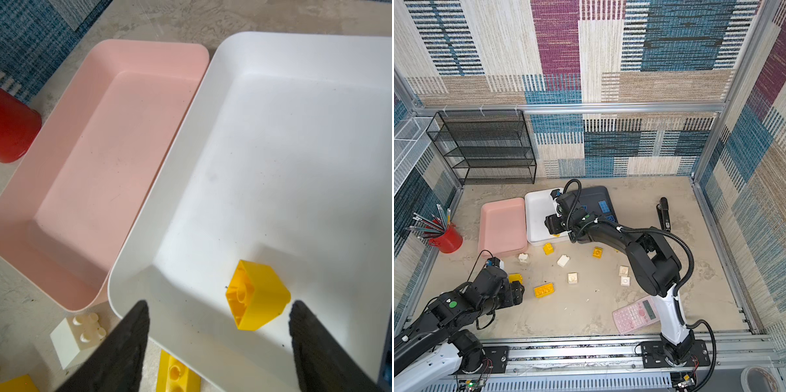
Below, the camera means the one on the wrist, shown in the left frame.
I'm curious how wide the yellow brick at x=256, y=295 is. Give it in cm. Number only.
4.1
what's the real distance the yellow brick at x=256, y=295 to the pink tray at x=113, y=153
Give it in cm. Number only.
23.1
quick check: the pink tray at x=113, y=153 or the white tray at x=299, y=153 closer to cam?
white tray
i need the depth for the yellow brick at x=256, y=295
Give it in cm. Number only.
14.8
